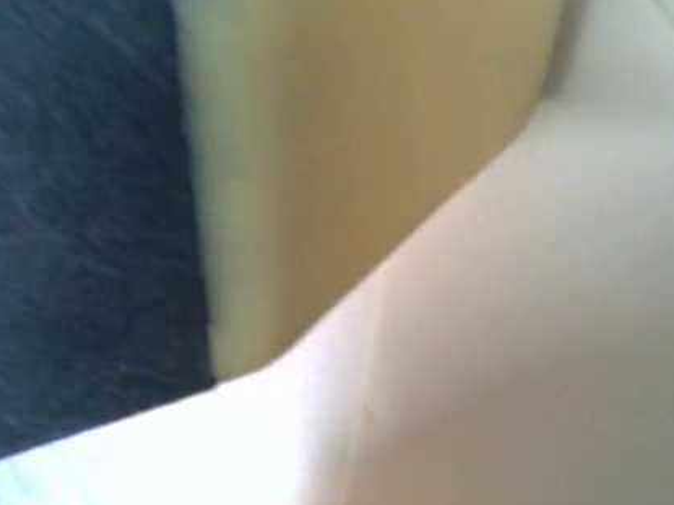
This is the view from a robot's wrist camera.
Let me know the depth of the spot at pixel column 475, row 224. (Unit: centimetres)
Roughly 7.1 cm
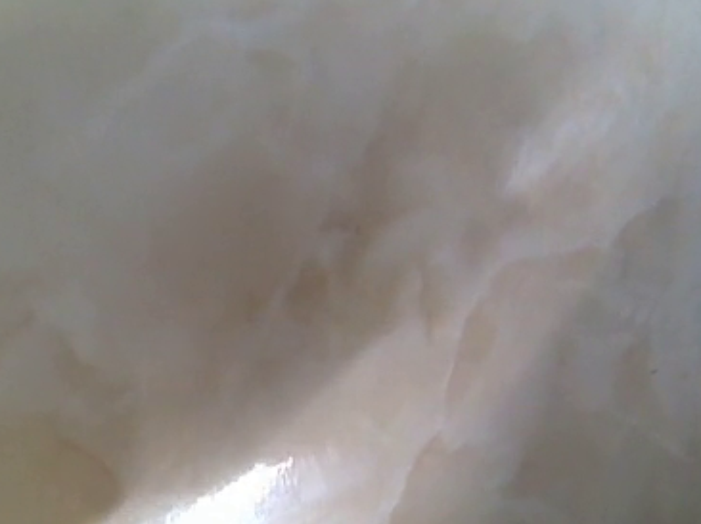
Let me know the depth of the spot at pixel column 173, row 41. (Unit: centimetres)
Roughly 10.2 cm
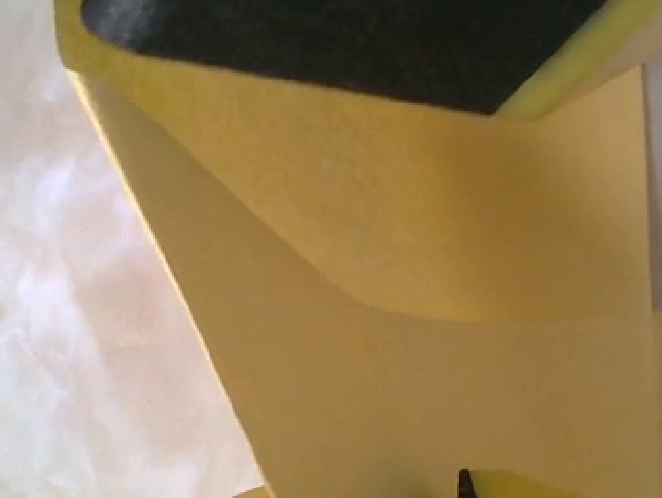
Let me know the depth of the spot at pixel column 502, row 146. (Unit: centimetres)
Roughly 10.9 cm
